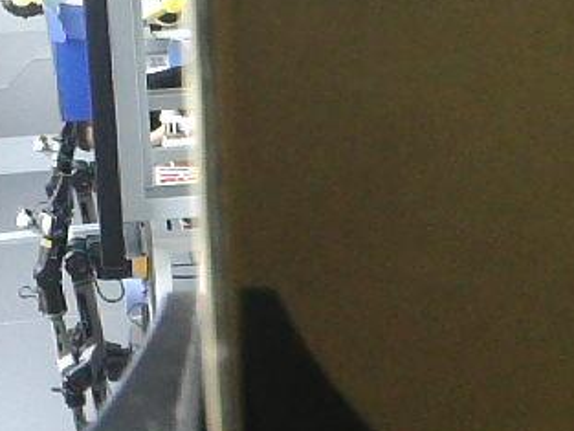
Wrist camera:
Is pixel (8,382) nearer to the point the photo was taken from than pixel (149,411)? No.
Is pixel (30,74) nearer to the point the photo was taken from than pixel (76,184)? No.
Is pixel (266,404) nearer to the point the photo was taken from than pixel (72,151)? Yes.
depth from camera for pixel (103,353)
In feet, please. 6.3 feet.
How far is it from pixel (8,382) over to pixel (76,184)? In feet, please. 5.3 feet.
